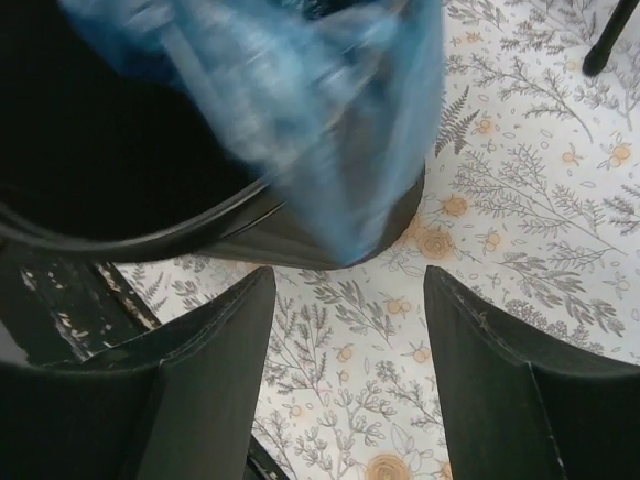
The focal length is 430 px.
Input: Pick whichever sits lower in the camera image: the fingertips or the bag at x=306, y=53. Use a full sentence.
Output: In the camera image, the fingertips appear lower than the bag at x=306, y=53.
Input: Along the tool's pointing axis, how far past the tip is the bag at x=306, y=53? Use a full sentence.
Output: Only counting the approach direction, the bag is forward of the fingertip plane by 4.6 cm.
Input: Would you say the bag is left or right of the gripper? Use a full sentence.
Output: To grasp the bag, the jaws have to slide left.
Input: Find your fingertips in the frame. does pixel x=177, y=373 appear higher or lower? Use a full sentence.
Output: In the frame, pixel x=177, y=373 appears lower than the fingertips.
